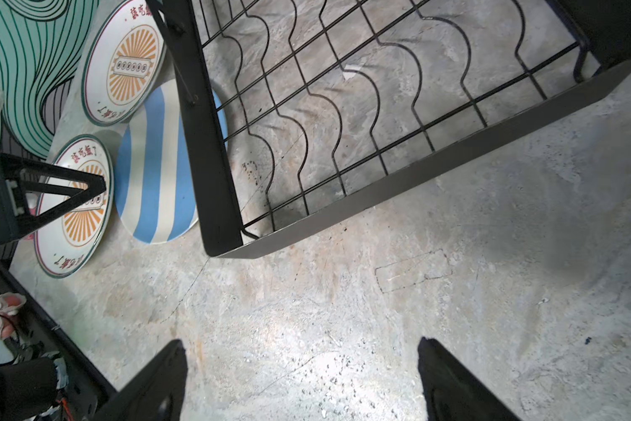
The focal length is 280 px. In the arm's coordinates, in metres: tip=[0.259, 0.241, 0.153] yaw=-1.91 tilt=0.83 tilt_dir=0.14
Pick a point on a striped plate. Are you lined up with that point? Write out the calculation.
Striped plate: at (156, 204)
Where the gripper would land, going straight down: (381, 304)
Offset right in the picture: about -0.271 m
Offset up in the picture: about 0.100 m
Picture right, in the arm's axes = (cos(yaw), sin(yaw)) = (cos(-1.91), sin(-1.91)) = (-0.333, -0.943)
Picture up, in the arm's axes = (-sin(yaw), cos(yaw)) = (0.943, -0.333)
Move = offset right * picture right + offset up * picture up = -0.271 * (-0.333, -0.943) + 0.100 * (0.943, -0.333) = (0.185, 0.222) m
Goal = tip + move = (0.259, 0.241) + (0.185, 0.222) = (0.444, 0.463) m
Length of the move = sqrt(0.185^2 + 0.222^2) = 0.289 m
Lined up (within 0.02 m)? 0.289 >= 0.02, so no
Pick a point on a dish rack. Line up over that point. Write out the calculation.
Dish rack: at (379, 59)
Where the gripper would land, going straight down: (381, 304)
Offset right in the picture: about 0.016 m
Offset up in the picture: about 0.186 m
Picture right, in the arm's axes = (cos(yaw), sin(yaw)) = (cos(-1.91), sin(-1.91)) = (-0.333, -0.943)
Picture up, in the arm's axes = (-sin(yaw), cos(yaw)) = (0.943, -0.333)
Move = offset right * picture right + offset up * picture up = 0.016 * (-0.333, -0.943) + 0.186 * (0.943, -0.333) = (0.170, -0.077) m
Goal = tip + move = (0.259, 0.241) + (0.170, -0.077) = (0.429, 0.164) m
Length of the move = sqrt(0.170^2 + (-0.077)^2) = 0.187 m
Lined up before moving (within 0.02 m)? 0.187 >= 0.02, so no
